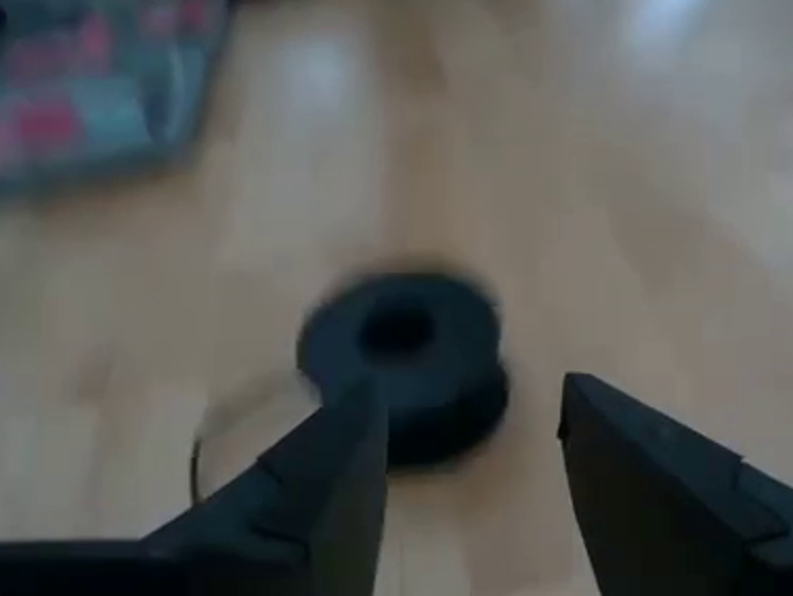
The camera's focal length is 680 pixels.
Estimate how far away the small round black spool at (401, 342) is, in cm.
22.9
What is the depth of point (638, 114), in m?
0.352
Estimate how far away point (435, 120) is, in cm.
38.4
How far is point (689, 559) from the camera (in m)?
0.066
